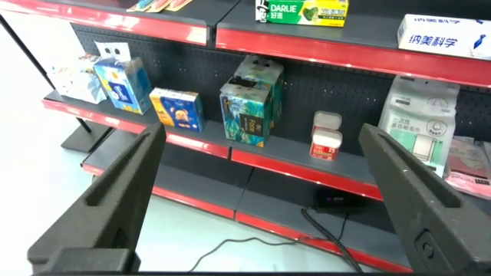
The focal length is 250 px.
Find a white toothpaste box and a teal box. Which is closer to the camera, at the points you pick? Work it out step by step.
White toothpaste box: at (446, 35), depth ≈ 41.4 cm
Teal box: at (125, 81), depth ≈ 81.4 cm
Depths: 41.4 < 81.4
Closer to the camera: white toothpaste box
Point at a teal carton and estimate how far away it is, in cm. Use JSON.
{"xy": [259, 70], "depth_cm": 76.5}
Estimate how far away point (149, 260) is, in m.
1.09
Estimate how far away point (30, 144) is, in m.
1.47
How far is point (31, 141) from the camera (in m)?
1.49
